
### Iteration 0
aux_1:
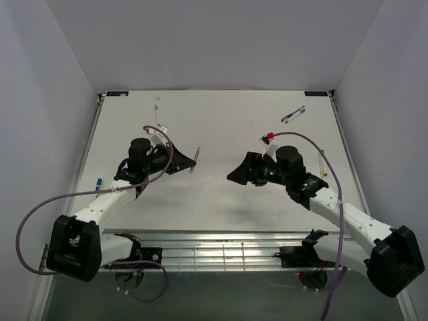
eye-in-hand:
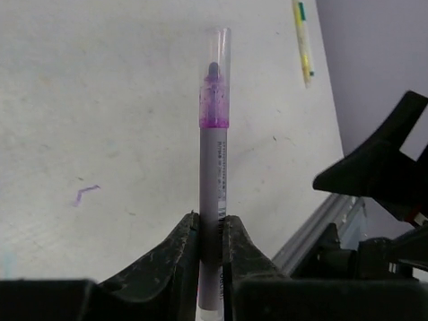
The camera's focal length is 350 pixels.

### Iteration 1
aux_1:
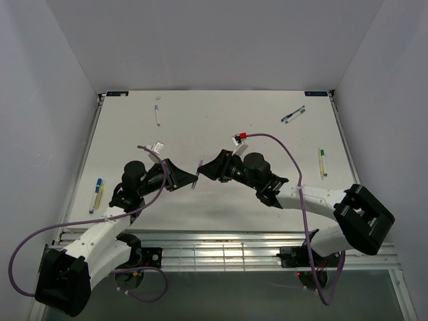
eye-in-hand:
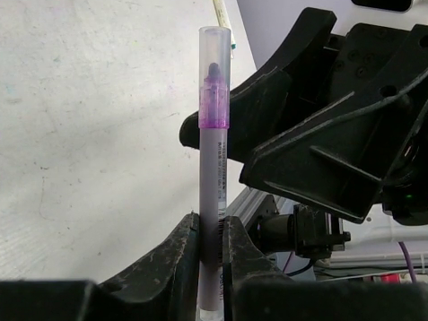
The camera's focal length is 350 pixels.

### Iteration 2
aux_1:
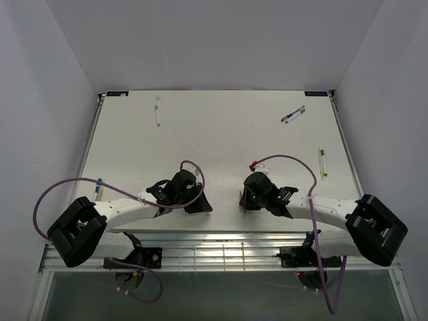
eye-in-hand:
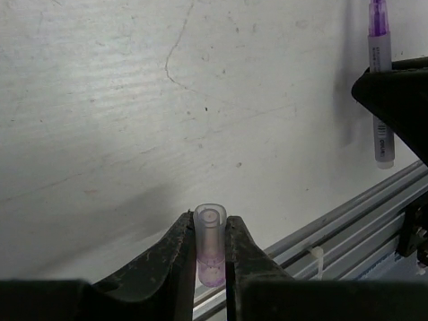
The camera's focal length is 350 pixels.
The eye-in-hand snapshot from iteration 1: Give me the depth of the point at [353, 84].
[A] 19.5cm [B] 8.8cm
[A]
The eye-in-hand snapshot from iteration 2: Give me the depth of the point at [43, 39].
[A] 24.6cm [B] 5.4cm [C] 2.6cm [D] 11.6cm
[D]
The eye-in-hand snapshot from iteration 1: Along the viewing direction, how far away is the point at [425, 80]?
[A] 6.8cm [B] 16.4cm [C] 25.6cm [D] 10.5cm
[B]
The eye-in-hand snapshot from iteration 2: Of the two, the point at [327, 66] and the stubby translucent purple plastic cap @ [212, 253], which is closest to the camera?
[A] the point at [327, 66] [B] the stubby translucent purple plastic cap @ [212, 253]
[B]
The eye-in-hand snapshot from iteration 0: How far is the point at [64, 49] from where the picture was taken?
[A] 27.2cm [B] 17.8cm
[A]
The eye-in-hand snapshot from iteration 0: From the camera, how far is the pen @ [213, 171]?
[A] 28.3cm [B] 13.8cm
[B]
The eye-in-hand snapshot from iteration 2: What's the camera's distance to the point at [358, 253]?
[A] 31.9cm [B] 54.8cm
[A]
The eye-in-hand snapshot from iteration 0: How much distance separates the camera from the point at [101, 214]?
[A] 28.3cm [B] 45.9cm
[A]
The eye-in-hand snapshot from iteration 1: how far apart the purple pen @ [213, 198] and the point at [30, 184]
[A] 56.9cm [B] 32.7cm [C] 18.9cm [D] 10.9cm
[C]
